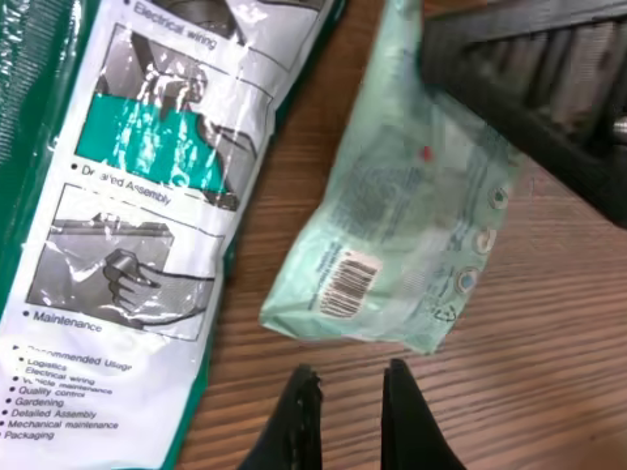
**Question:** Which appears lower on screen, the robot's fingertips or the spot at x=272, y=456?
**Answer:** the spot at x=272, y=456

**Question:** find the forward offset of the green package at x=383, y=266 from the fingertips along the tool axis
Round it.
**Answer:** 7 cm

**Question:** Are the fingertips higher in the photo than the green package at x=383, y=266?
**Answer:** no

